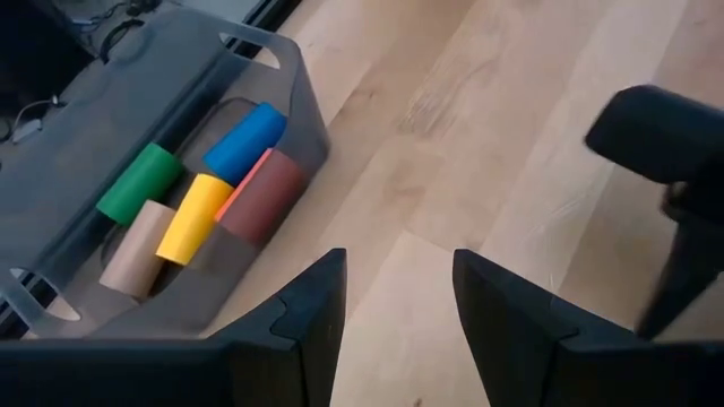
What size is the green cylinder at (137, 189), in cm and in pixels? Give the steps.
Physical size ≈ 6.1 cm
Endpoints: (112, 219), (169, 153)
Size in pixels = √((169 - 112)² + (219 - 153)²) = 87 px
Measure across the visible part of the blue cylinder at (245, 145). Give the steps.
Physical size ≈ 6.1 cm
Endpoints: (216, 175), (278, 113)
Size in pixels = √((278 - 216)² + (175 - 113)²) = 88 px
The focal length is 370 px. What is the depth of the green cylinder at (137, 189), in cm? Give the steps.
Distance from the camera = focal length · physical size / size in pixels = 370 · 6.1 / 87 = 25.9 cm
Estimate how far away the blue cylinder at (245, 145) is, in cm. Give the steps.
Distance from the camera = focal length · physical size / size in pixels = 370 · 6.1 / 88 = 25.6 cm
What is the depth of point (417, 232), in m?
0.23
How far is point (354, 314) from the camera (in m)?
0.22
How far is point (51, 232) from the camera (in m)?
0.26
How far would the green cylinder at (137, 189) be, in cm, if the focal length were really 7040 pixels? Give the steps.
Distance from the camera = focal length · physical size / size in pixels = 7040 · 6.1 / 87 = 493.6 cm
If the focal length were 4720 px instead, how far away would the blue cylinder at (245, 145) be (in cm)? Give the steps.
Distance from the camera = focal length · physical size / size in pixels = 4720 · 6.1 / 88 = 327.2 cm
